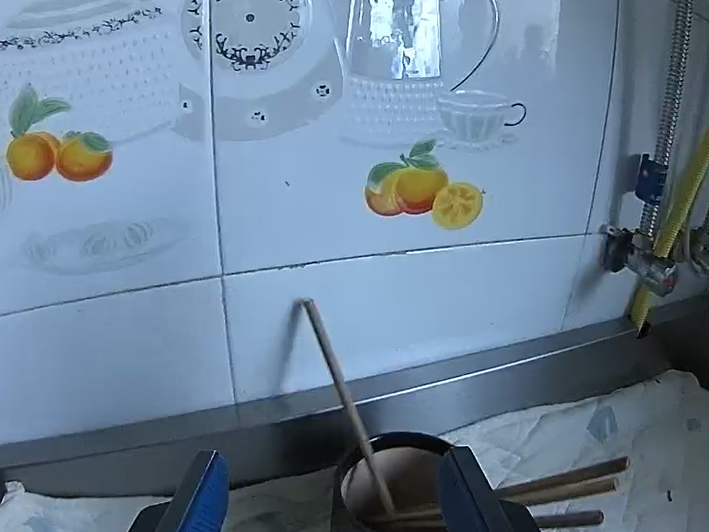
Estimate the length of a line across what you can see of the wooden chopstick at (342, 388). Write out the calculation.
Physical span ~ 17.0 cm
Edges: (306, 298), (393, 516)
Apparent span = sqrt((393 - 306)**2 + (516 - 298)**2) = 235 px
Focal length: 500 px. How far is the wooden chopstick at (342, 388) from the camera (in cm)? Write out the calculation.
Depth = focal length * physical span / apparent span = 500 * 17.0 / 235 = 36.2 cm
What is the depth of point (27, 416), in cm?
31.7
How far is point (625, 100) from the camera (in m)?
0.360
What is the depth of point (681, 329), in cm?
53.9
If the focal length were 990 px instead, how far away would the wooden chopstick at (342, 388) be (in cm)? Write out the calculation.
Depth = focal length * physical span / apparent span = 990 * 17.0 / 235 = 71.6 cm
